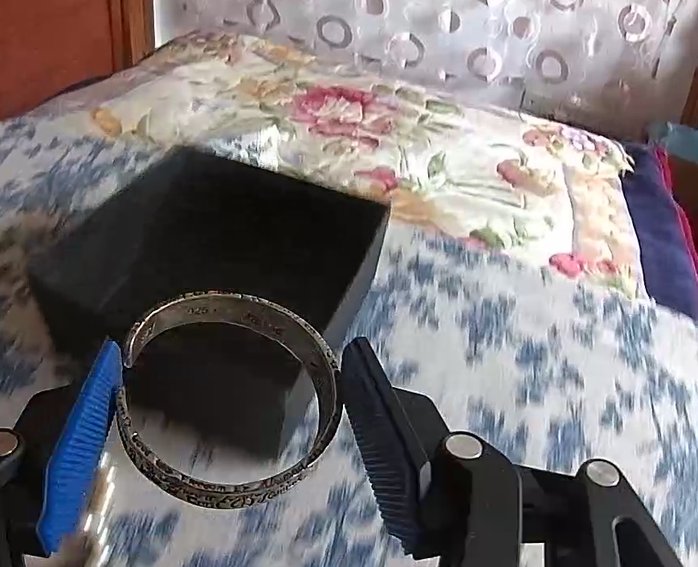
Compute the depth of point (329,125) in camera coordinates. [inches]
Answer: 41.9 in.
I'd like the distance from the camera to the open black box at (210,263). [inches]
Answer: 10.9 in.
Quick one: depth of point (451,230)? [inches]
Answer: 32.3 in.
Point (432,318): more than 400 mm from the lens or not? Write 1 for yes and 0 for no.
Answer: 0
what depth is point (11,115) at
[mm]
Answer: 888 mm.
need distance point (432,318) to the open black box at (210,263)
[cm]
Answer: 13.0 cm.
